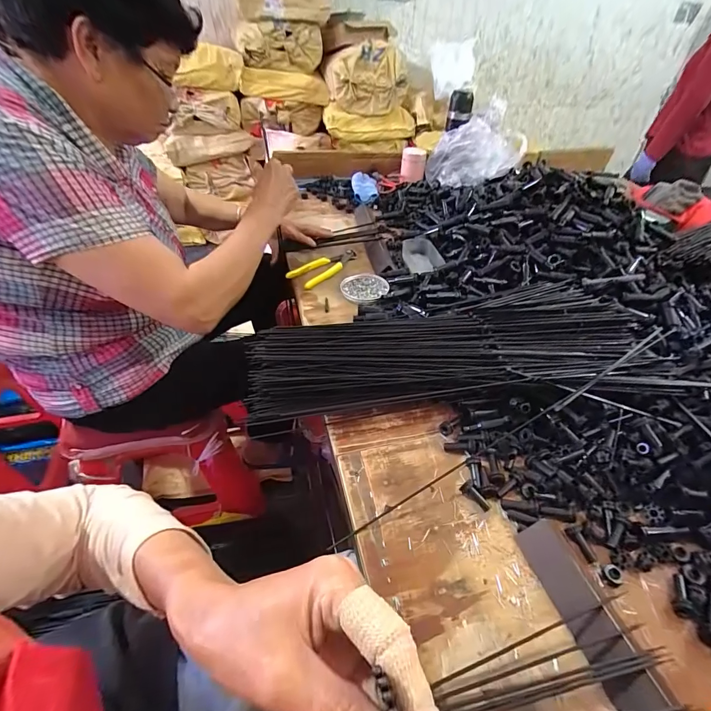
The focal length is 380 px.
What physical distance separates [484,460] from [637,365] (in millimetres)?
241

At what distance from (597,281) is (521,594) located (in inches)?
21.86

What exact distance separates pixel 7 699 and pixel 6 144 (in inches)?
22.08

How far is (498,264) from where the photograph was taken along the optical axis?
0.69m

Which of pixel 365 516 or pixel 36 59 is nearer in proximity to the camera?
pixel 365 516

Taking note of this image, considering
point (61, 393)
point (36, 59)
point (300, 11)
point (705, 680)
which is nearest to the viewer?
point (705, 680)

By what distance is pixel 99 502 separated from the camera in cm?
34.8

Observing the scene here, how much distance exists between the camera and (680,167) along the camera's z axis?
127.7 cm

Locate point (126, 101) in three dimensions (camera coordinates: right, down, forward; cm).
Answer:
(-33.8, -37.8, 59.7)

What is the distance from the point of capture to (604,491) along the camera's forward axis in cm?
40.8

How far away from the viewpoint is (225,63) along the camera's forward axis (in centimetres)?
184.9

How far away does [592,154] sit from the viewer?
1222 mm

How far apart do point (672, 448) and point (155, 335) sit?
81.6 centimetres

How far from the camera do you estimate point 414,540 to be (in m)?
0.39

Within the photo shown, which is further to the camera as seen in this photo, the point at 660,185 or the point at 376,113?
the point at 376,113

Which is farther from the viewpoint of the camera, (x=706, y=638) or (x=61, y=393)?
(x=61, y=393)

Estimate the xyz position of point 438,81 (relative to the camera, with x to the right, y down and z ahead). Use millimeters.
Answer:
(397, -1268, 1776)

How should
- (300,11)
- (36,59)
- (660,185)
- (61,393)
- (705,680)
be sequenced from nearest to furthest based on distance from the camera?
(705,680) < (36,59) < (61,393) < (660,185) < (300,11)

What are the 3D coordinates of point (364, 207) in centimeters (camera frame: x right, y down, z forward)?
(3.0, -38.3, 99.4)

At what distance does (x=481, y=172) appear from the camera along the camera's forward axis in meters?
0.97

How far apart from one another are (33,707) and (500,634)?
32.9 cm

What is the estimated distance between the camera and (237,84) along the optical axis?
1.95 meters

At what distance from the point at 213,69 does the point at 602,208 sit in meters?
1.76
